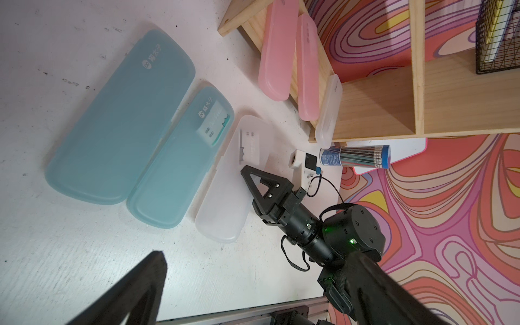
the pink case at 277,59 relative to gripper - right by 1.1 inches; up by 3.6 inches; forward by 12.0 inches
